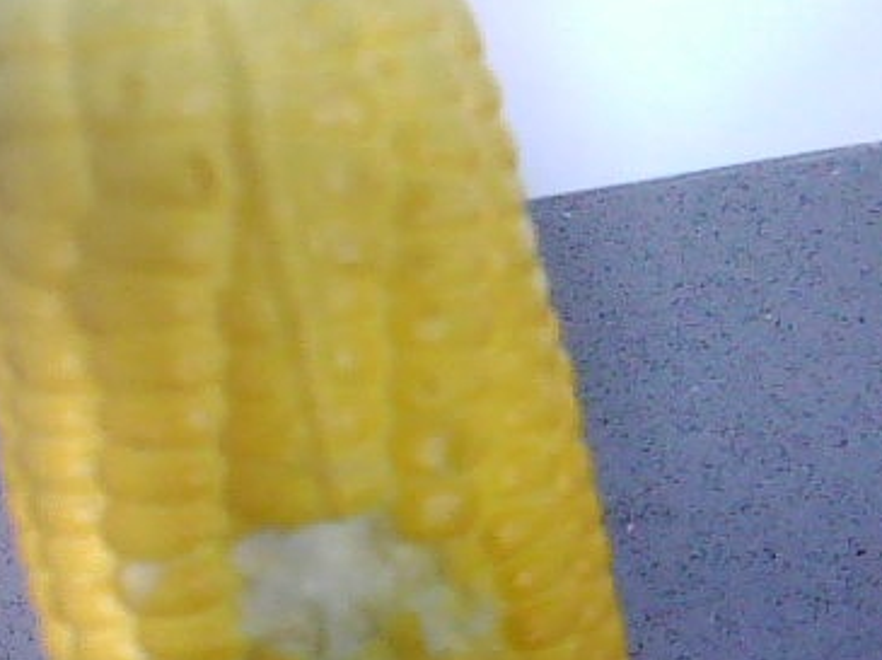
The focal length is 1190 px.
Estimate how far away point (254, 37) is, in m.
0.078
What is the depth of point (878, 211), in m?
0.493
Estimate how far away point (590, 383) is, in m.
0.476
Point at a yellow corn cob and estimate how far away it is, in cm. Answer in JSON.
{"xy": [300, 475], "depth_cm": 8.5}
